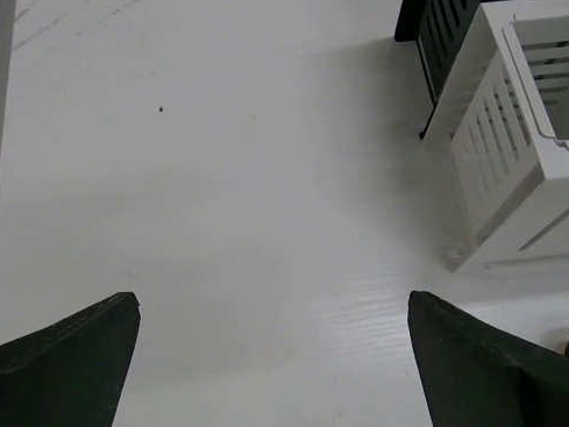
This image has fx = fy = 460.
If the wrist turned the camera toward the white container at 520,149, would it be turning left or right?
=> right
The white container at 520,149 would vanish from the frame earliest under a pan in which direction, right or left?
=> left
